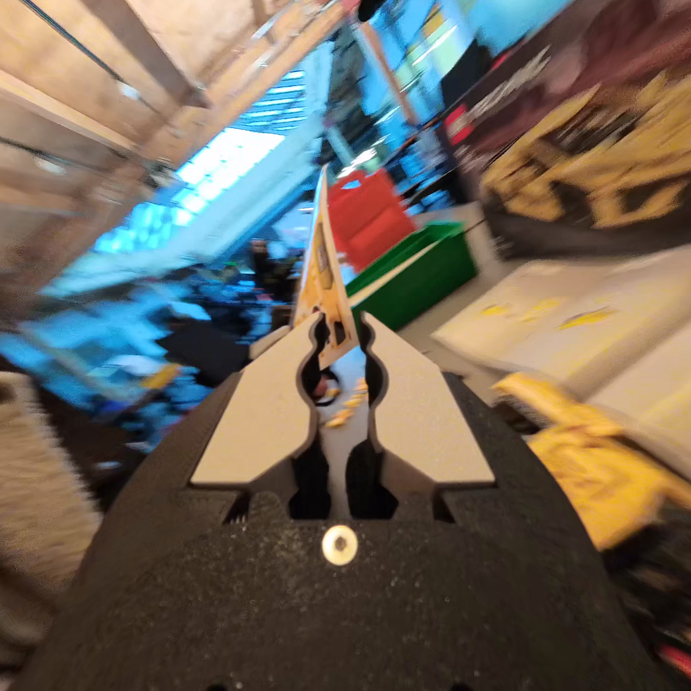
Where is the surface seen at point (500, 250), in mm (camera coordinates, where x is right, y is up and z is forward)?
(282, 173, 529)

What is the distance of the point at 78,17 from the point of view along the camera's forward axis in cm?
246.7

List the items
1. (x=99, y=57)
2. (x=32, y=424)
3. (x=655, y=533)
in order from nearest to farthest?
(x=655, y=533) < (x=32, y=424) < (x=99, y=57)

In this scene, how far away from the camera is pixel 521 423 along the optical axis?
0.262m

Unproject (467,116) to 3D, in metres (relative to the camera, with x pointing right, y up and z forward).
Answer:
(0.177, 0.332, 0.420)

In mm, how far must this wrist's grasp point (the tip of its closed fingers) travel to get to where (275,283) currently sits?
3337

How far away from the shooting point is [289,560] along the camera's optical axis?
4.8 cm

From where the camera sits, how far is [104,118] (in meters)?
3.485

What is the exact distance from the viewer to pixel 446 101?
126.3 centimetres

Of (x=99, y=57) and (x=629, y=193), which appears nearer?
(x=629, y=193)

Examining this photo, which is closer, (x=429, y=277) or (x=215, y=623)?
(x=215, y=623)

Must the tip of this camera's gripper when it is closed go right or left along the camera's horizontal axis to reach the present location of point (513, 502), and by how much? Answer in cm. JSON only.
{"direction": "right", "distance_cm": 3.5}

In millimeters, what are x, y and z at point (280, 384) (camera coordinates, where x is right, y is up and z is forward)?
(-20, -12, 90)

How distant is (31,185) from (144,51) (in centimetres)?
209.9

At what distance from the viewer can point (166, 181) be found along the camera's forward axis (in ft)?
13.376

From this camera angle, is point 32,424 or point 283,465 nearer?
point 283,465

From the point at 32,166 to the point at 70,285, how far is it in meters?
2.186

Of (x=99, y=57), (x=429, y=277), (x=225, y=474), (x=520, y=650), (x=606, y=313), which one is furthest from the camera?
(x=99, y=57)

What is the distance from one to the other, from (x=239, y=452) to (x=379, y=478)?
0.116 feet

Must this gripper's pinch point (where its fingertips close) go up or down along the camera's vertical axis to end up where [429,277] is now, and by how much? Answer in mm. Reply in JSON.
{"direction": "up", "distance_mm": 114}

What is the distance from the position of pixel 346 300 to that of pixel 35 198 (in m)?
5.425

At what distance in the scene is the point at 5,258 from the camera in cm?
404.3

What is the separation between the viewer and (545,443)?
0.186 metres

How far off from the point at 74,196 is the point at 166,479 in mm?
5944

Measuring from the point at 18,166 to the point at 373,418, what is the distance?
5.186 m

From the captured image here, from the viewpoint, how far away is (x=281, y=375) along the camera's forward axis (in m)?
0.093

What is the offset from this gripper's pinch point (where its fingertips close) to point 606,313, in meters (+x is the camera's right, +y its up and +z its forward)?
(0.243, 0.014, 0.117)
